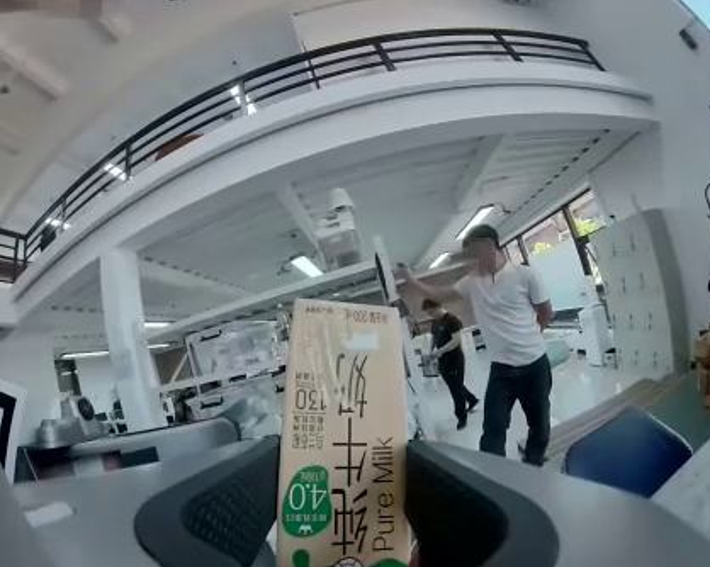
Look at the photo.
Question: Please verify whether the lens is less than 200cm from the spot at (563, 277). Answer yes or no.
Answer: No.

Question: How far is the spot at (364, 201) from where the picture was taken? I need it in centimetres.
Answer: 281.5

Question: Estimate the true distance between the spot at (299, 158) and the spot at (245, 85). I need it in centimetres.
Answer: 121.5

